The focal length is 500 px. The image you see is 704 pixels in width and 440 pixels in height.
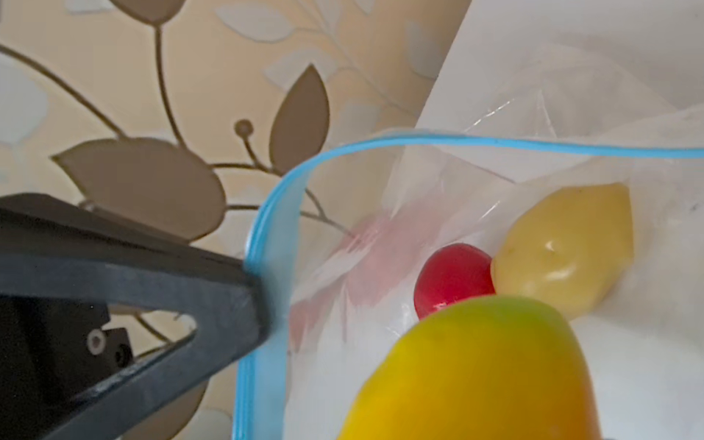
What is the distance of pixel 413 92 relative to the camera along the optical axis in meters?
0.591

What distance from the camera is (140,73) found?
481 mm

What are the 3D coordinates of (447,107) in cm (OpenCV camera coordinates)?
(9.6, -10.3, 47.2)

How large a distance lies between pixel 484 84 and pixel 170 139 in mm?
293

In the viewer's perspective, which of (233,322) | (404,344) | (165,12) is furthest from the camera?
(165,12)

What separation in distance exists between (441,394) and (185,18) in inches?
18.88

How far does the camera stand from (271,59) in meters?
0.520

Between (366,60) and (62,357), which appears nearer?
(62,357)

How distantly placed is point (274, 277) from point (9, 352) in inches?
2.46

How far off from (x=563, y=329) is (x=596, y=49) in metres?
0.318

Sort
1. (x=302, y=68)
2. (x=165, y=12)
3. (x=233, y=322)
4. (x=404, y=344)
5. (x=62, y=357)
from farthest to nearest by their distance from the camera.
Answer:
(x=302, y=68) > (x=165, y=12) > (x=62, y=357) > (x=233, y=322) > (x=404, y=344)

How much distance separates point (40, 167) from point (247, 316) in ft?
1.361

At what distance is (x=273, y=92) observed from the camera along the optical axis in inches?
20.80

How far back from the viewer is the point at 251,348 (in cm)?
12.9

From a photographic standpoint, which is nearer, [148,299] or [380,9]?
[148,299]

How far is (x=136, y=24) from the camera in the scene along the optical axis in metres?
0.473

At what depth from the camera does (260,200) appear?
1.794ft

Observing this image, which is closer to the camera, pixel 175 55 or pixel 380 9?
pixel 175 55

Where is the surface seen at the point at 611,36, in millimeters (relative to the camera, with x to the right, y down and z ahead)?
(190, -126, 325)

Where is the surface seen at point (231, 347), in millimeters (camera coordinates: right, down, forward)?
(-26, 28, 128)

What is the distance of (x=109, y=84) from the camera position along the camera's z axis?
47.5 cm

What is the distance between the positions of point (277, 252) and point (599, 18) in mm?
333

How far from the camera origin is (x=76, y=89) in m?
0.468
